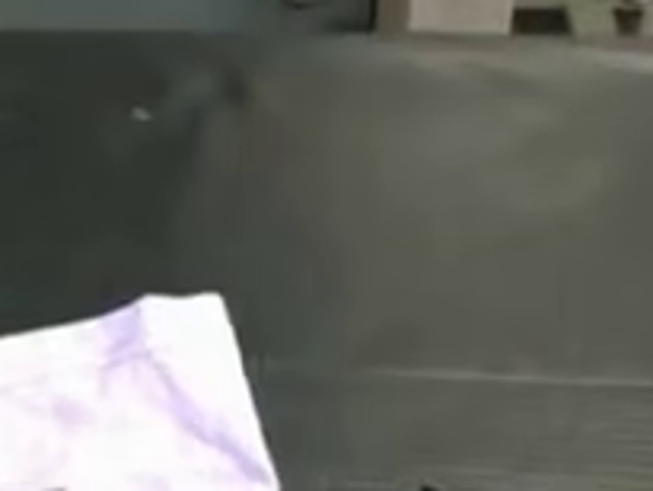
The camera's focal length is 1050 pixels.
Which is the closer of the two, the surface at (552, 310) or the surface at (402, 23)? the surface at (552, 310)
Can you tell how far the surface at (218, 403) is from the camera? 26.4 centimetres
In this picture, how far from the camera is the surface at (122, 68)? 37.6 centimetres
distance camera the surface at (581, 52) 37.5 centimetres
